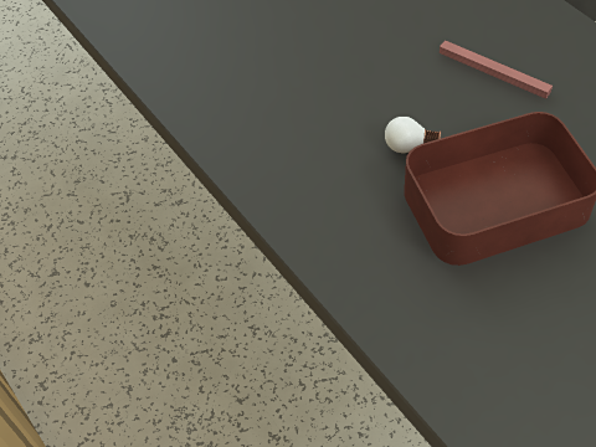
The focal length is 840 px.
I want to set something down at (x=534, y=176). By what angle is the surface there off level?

About 0°

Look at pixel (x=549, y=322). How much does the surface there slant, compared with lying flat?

About 0°

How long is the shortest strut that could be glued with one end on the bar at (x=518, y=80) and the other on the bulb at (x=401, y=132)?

About 5.1 inches

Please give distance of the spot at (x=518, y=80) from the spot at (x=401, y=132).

About 6.9 inches

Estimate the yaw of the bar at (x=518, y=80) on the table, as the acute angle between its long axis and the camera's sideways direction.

About 36°

